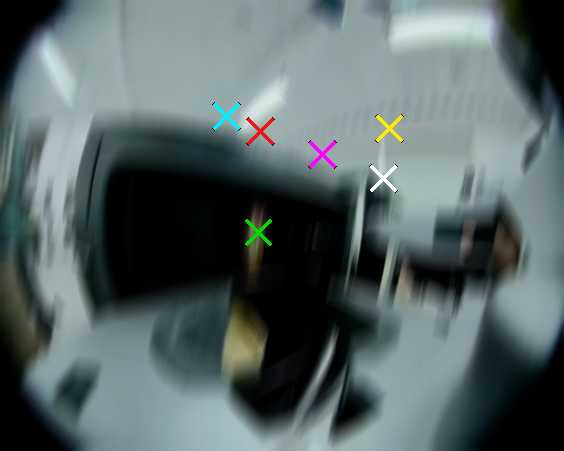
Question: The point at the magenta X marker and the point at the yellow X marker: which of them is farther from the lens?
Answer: The point at the magenta X marker is the more distant one.

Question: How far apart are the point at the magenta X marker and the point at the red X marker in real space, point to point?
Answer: About 5.4 ft, straight-line.

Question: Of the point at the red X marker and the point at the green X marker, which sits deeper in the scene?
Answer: It would be the point at the red X marker.

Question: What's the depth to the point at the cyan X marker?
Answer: The point at the cyan X marker sits about 7.5 ft away.

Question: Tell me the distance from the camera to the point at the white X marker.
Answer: Approximately 7.3 ft.

